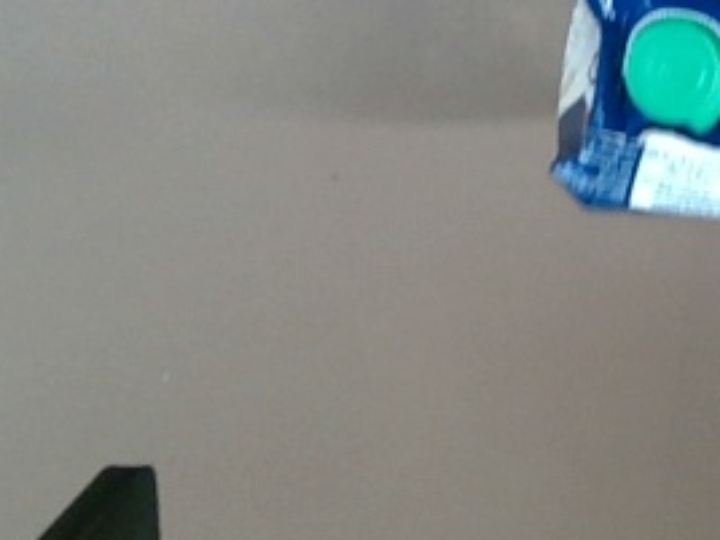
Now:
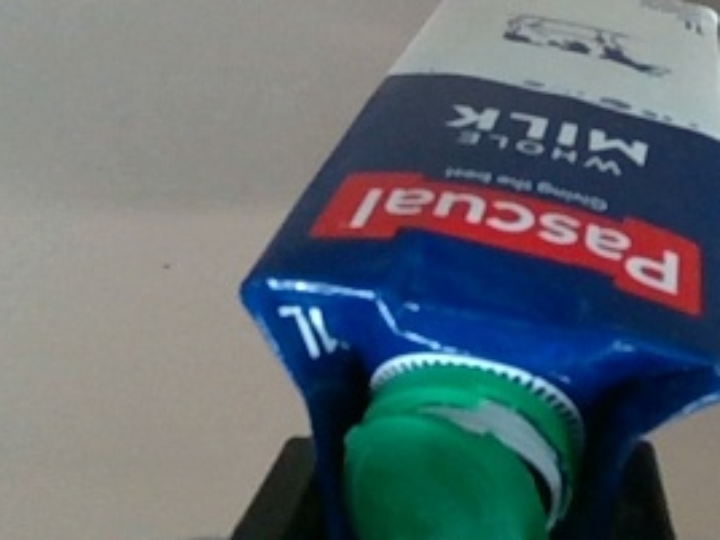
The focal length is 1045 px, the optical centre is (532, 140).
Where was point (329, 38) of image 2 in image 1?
[472, 6]
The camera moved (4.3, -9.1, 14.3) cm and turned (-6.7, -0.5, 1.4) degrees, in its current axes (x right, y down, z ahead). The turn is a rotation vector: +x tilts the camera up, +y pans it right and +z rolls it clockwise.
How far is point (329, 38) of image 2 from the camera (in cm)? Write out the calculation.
Match in image 1: (472, 6)
Lens distortion: small
Corrected for the turn = (472, 6) rotated by (6.7, 0.5, -1.4) degrees = (475, -119)
Shift in y = -119 - 38 = -157 px
Pixels from centre = -119 - 140 = -259 px
Depth = (focal length * move down - pixels from centre * move ahead) / shift = (1045 * (-9.1) - (-259) * 14.3) / (-157) = (-9509.5 - (-3703.7)) / (-157) = -5805.8 / (-157) = 37.0 cm
